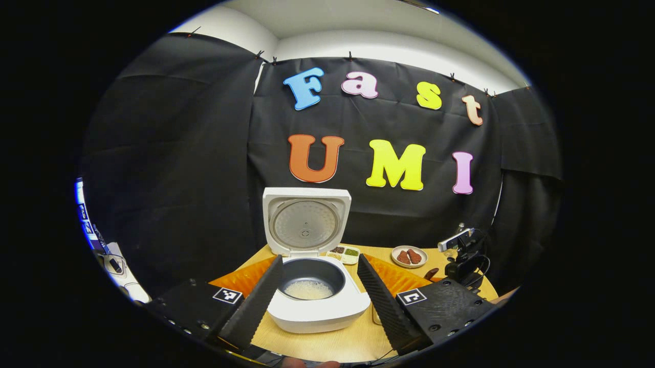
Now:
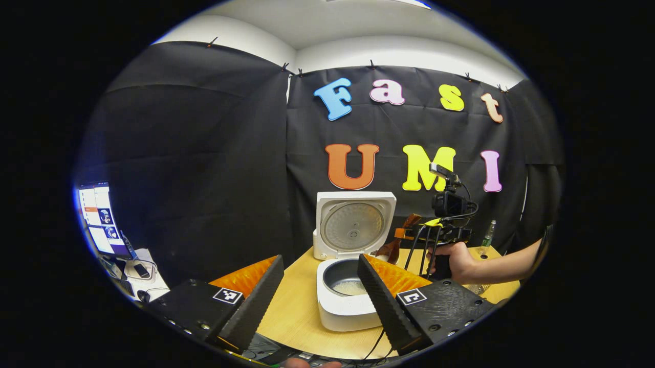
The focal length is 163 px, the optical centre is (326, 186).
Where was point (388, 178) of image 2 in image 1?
[351, 173]
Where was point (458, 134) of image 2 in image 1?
[430, 132]
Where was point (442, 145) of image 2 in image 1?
[412, 143]
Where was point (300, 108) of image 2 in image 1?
[267, 96]
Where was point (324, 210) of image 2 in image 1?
[272, 207]
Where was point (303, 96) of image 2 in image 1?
[272, 85]
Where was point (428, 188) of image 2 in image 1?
[393, 185]
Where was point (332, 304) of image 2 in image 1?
[281, 305]
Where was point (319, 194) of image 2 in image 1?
[266, 190]
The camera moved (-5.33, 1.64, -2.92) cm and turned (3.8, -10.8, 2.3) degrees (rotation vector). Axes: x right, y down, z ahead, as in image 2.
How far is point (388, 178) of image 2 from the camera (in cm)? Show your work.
In image 1: (351, 173)
Lens distortion: small
Corrected for the turn = (351, 173) rotated by (-3.8, 10.8, -2.3) degrees = (383, 182)
Disparity in x = 383 - 388 = -5 px, too small to triangulate
Depth by eye: about 86.5 cm
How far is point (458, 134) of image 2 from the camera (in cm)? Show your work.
In image 1: (430, 132)
Lens distortion: too large to triangulate
Depth by eye: about 68.8 cm
